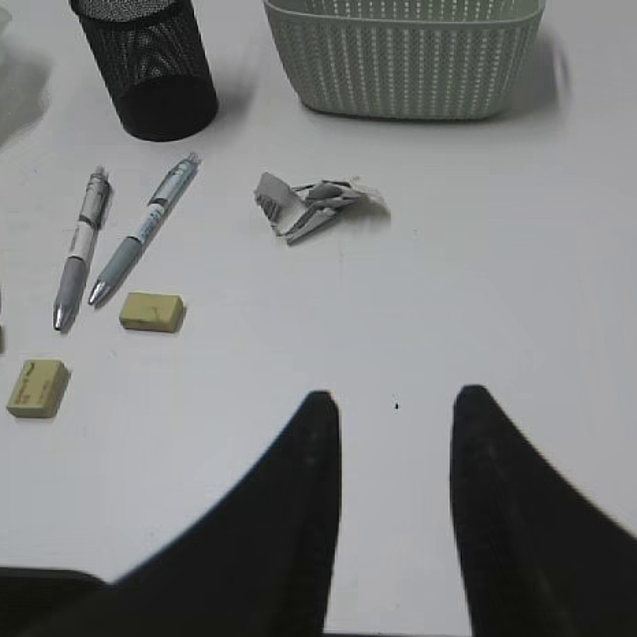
The remaining forward travel before the fingers are even with the yellow eraser at pixel (41, 383) is 22.4 centimeters.
To line up with the yellow eraser at pixel (41, 383), the gripper must shift left.
